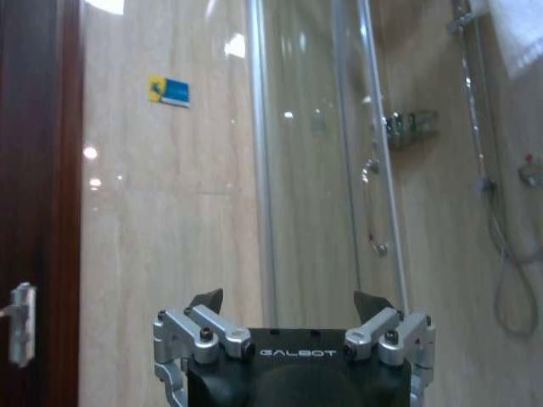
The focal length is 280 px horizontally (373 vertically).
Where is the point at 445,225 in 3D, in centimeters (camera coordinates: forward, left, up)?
(125.9, -78.9, -6.1)

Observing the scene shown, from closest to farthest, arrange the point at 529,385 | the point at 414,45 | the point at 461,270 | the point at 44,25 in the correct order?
the point at 44,25, the point at 529,385, the point at 461,270, the point at 414,45

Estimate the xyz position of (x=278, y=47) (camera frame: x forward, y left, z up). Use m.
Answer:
(1.033, -0.021, 0.450)

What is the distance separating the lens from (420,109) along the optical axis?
1357 mm

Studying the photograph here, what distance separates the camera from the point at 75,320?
2.137 ft

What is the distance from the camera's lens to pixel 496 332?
1.085 metres

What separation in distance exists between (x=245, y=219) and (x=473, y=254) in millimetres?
975

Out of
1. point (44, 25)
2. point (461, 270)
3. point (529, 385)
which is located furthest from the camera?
point (461, 270)

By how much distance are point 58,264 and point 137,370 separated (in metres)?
0.275

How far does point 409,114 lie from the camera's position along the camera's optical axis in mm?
1341

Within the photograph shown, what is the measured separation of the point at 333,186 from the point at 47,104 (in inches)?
31.52

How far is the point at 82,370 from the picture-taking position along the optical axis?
0.662 metres

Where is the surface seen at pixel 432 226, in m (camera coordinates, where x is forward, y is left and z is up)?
(1.310, -0.759, -0.070)

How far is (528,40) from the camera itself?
17.67 inches

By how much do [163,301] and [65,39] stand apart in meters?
0.579

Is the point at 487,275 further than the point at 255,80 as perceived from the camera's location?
Yes

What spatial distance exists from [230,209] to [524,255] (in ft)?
3.598

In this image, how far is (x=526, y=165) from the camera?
1.012 meters

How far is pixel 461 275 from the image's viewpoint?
3.931 ft

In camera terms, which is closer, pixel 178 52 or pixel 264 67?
pixel 178 52

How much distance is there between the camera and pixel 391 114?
1.407 metres

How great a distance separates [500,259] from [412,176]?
45.7cm
